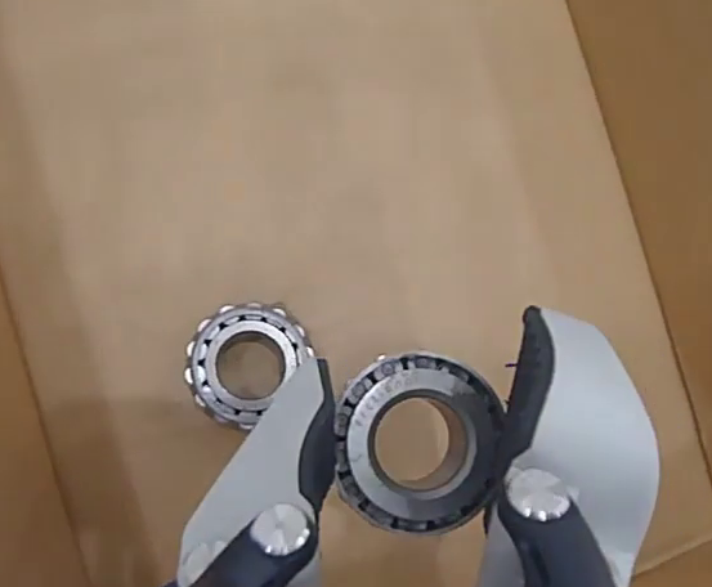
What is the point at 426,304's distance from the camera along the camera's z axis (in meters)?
0.192

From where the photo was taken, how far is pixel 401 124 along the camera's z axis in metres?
0.201

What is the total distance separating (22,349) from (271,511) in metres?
0.125

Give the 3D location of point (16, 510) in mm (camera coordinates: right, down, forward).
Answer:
(-80, 51, 143)

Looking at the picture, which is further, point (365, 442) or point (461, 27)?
point (461, 27)

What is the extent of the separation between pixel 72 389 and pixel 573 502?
14.7 centimetres

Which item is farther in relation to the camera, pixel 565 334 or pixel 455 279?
pixel 455 279

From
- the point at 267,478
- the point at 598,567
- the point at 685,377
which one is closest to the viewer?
the point at 598,567

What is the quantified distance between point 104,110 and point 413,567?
0.165 metres

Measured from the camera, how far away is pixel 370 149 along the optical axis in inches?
7.80

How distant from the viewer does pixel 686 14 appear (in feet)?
0.568

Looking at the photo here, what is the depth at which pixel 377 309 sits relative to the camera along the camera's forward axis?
19.0 centimetres

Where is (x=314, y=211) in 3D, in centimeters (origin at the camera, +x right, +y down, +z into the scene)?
(-1.3, -2.5, 19.3)

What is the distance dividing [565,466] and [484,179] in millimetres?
127

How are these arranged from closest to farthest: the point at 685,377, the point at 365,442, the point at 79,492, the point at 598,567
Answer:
the point at 598,567
the point at 365,442
the point at 79,492
the point at 685,377

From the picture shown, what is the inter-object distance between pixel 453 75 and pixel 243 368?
0.379 ft

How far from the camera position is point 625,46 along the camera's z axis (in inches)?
7.67

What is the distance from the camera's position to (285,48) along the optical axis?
0.201 metres

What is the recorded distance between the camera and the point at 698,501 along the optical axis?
7.40 inches

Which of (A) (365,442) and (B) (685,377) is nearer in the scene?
(A) (365,442)

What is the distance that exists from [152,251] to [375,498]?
0.107 m

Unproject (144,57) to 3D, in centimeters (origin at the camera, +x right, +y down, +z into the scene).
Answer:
(-6.4, -7.1, 19.6)

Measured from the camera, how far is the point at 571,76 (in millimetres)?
209
